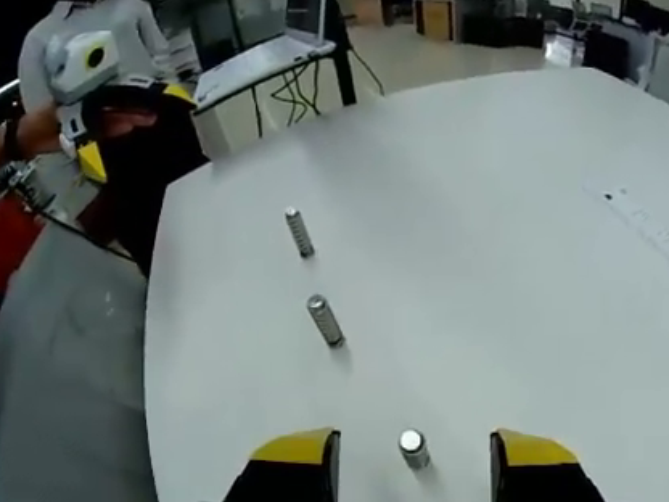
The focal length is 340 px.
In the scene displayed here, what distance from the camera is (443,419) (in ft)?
0.689

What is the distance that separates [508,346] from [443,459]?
104 mm

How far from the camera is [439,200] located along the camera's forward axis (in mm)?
380

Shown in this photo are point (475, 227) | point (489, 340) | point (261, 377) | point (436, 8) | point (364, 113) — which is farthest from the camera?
point (436, 8)

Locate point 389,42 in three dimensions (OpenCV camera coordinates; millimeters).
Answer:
(690, -3331, 4650)

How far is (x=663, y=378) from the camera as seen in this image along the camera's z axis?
0.162 meters

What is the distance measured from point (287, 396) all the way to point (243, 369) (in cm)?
5.3

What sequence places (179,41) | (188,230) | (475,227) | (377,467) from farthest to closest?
(179,41) > (188,230) > (475,227) > (377,467)

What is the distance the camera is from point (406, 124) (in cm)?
54.7

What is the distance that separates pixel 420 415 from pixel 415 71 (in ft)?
12.212

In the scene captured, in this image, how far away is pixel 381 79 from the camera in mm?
3187

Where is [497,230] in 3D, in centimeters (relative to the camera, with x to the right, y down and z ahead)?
(16.7, -2.4, 32.4)

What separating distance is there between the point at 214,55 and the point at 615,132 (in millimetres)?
6643

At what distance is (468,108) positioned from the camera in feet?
1.822

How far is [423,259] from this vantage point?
0.320 metres

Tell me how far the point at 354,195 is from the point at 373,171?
0.057 m

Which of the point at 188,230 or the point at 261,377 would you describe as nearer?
the point at 261,377

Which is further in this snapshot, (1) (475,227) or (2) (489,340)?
(1) (475,227)

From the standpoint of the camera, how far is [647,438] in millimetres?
139

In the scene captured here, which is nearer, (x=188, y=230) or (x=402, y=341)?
(x=402, y=341)

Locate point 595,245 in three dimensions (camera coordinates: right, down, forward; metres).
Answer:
(0.265, -0.013, 0.276)

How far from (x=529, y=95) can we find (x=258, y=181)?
0.558 meters

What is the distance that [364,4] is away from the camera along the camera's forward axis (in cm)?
506.9
